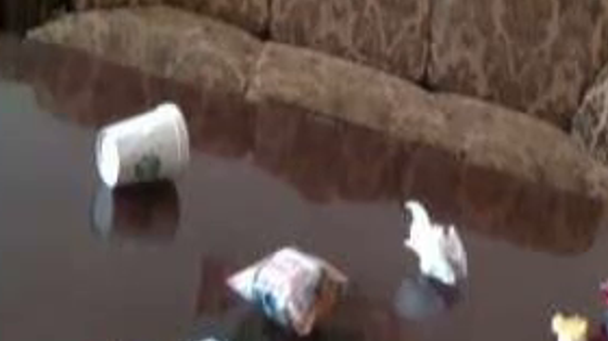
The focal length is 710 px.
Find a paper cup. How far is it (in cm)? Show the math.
Position in the image: (146, 148)
Edges: (96, 152), (187, 139)
Apparent size = √((187 - 96)² + (152 - 139)²) = 92 px
Physical size ≈ 11.0 cm
Distance from the camera = focal length × physical size / apparent size = 710 × 11.0 / 92 = 84.9 cm
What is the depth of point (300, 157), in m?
1.20
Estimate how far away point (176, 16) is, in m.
2.10
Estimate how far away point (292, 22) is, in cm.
232.5
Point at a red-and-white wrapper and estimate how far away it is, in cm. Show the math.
Position in the image: (294, 285)
Edges: (258, 260), (328, 312)
Apparent size = √((328 - 258)² + (312 - 260)²) = 87 px
Physical size ≈ 8.6 cm
Distance from the camera = focal length × physical size / apparent size = 710 × 8.6 / 87 = 70.2 cm
